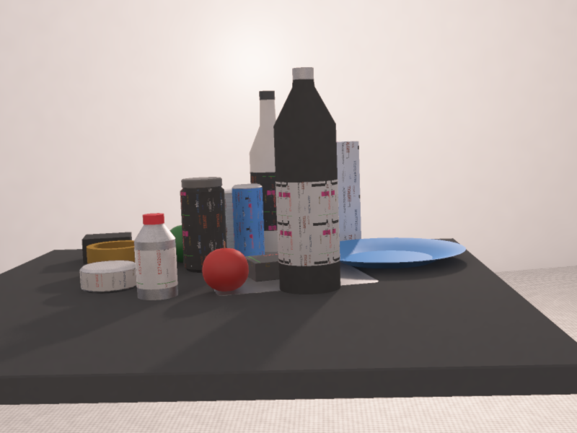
> Along its longest axis, how long is the bottle at (156, 260)? Give it in mm.
close to 120 millimeters
> Does the bottle at (156, 260) measure less than 30 millimeters from side to side?
No
> Could you work out the distance between the can at (108, 276) and the jar at (202, 219)? Give it in mm.
About 191 millimeters, straight-line.
> Depth-wise, the bottle at (156, 260) or the jar at (202, 219): which comes first?
The bottle, it seems.
